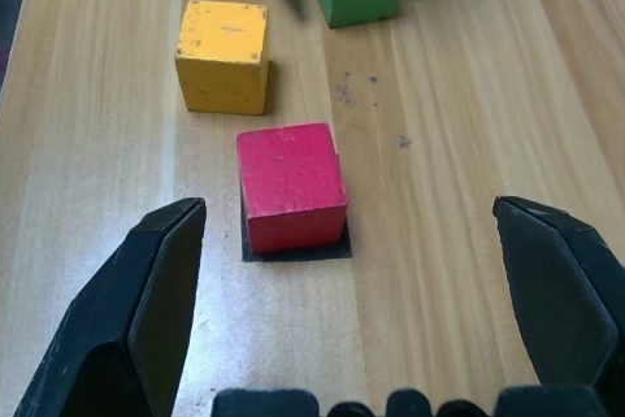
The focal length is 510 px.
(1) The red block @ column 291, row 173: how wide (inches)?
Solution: Approximately 1.5in.
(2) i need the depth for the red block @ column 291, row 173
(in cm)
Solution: Approximately 20.1cm.
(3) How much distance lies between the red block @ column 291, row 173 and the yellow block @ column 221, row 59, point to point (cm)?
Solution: Around 6.7cm.
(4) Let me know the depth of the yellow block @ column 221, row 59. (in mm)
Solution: It's 229mm away.
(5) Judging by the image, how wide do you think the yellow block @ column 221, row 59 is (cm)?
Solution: It's about 4.1cm across.
